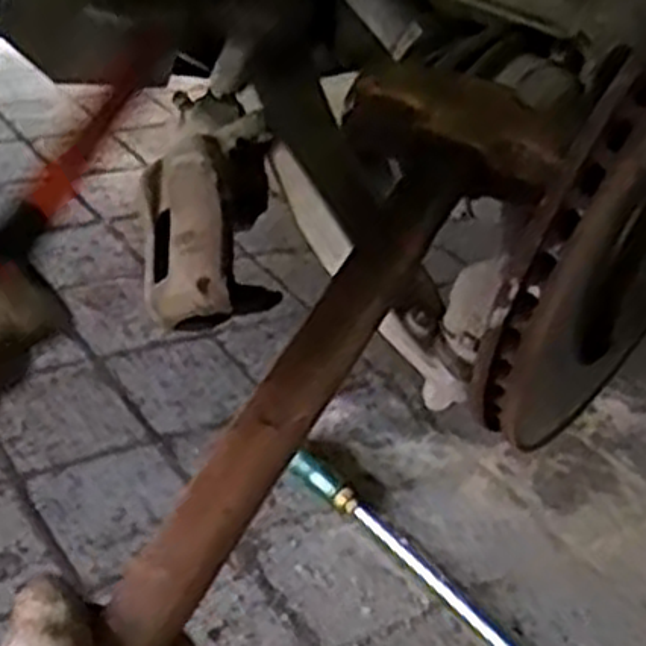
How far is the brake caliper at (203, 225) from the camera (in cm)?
67.3
